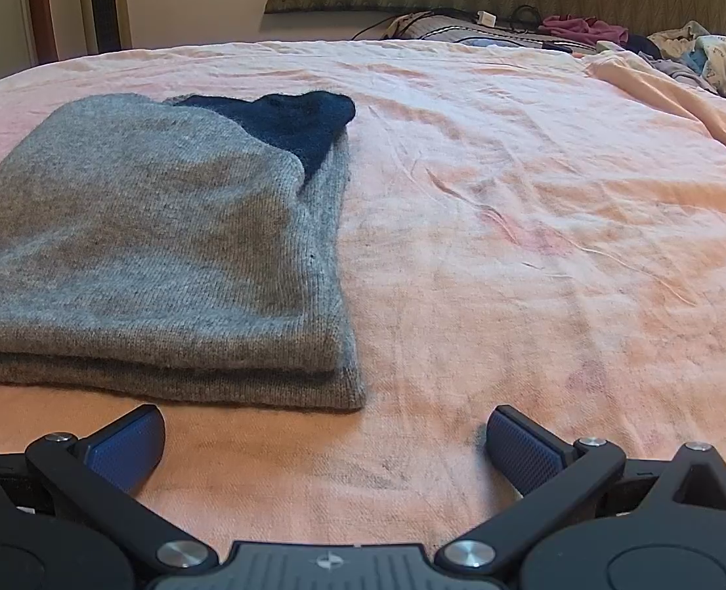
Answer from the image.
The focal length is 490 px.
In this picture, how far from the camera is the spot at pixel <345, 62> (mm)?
530
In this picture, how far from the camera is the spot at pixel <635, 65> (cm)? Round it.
61
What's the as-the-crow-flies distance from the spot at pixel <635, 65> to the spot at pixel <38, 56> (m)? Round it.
1.69
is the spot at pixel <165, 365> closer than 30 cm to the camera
Yes.
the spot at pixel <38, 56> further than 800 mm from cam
Yes.
